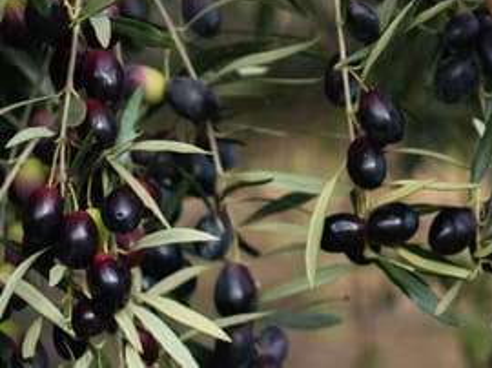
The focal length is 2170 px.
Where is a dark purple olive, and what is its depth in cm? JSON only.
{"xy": [44, 215], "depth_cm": 82.4}
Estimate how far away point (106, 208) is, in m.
0.833
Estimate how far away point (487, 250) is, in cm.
91.1
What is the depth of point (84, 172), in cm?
85.9
